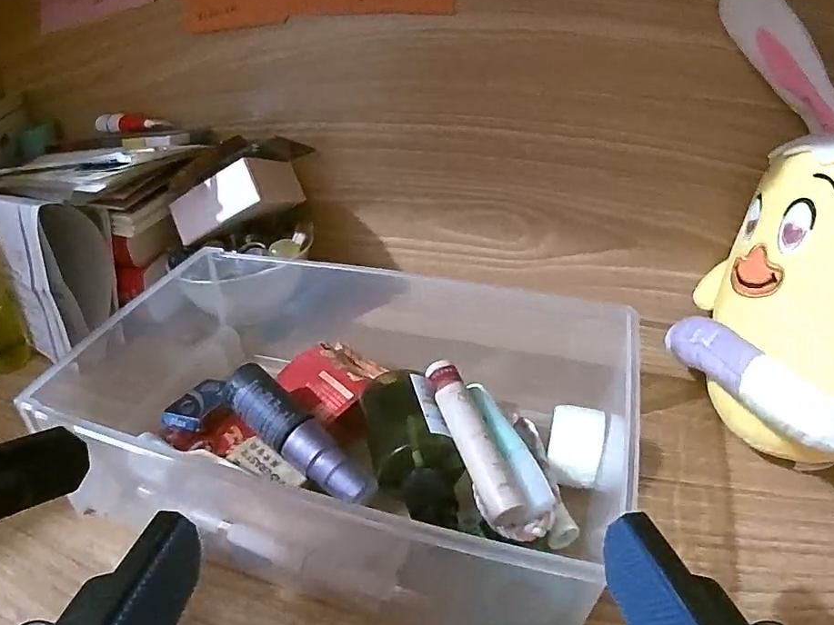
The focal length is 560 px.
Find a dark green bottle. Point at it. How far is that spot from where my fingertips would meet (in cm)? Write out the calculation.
Where the fingertips would meet: at (403, 527), depth ≈ 12.9 cm
Dark green bottle: at (416, 456), depth ≈ 23.9 cm
Ahead = object depth - fingertip depth = 23.9 - 12.9 = 11.0 cm
Right of the fingertips ≈ 0.6 cm
Down from the fingertips ≈ -0.1 cm
Straight-line distance = sqrt(ahead^2 + right^2 + down^2) = sqrt(11.0^2 + 0.6^2 + (-0.1)^2) = 11.0 cm
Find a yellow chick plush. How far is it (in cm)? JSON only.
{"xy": [825, 300], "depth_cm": 19.9}
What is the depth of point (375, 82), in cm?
35.0
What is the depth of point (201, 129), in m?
0.40
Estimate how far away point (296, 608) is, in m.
0.22
